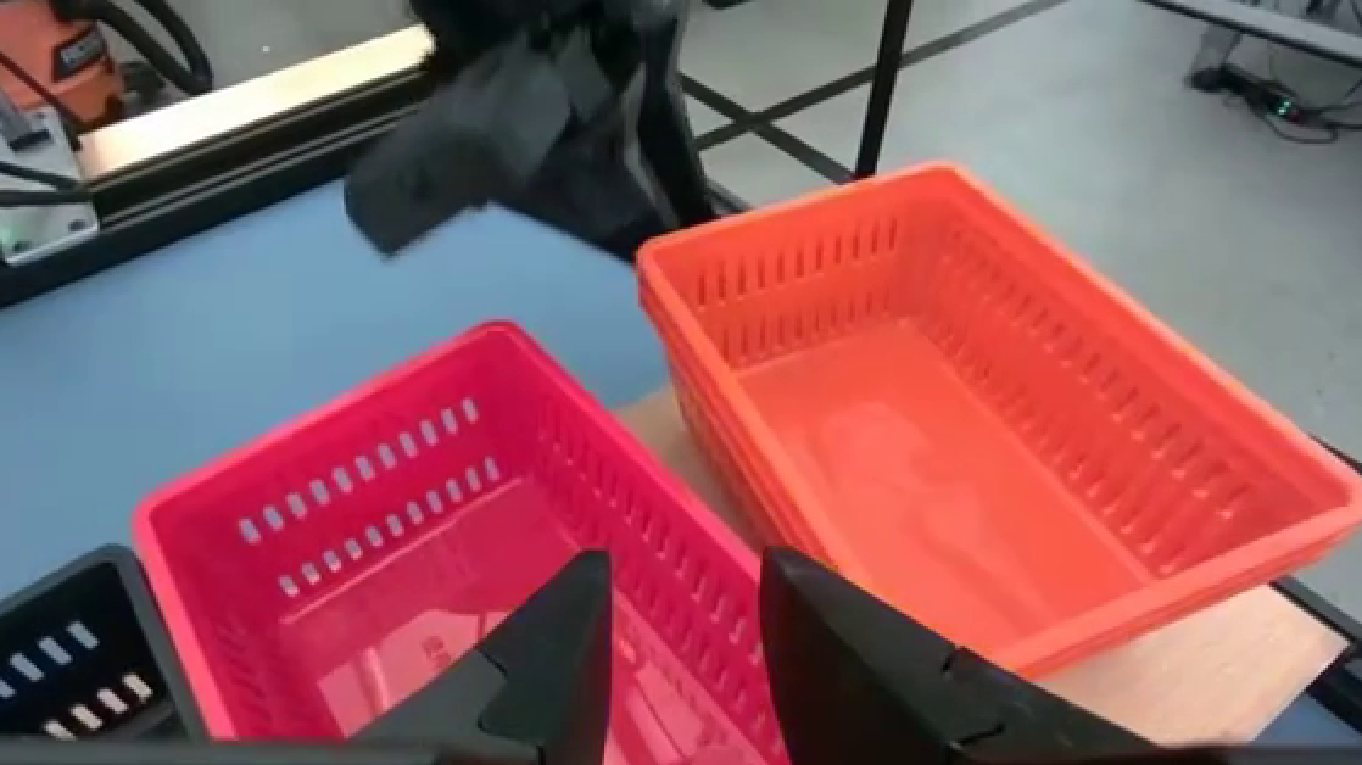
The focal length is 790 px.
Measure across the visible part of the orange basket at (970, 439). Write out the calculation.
True span ≈ 16.3 cm
Opposite edges: (698, 230), (1198, 611)
Span in pixels = √((1198 − 698)² + (611 − 230)²) = 629 px
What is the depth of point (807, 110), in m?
2.152
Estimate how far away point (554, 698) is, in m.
0.064
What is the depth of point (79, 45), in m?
2.142
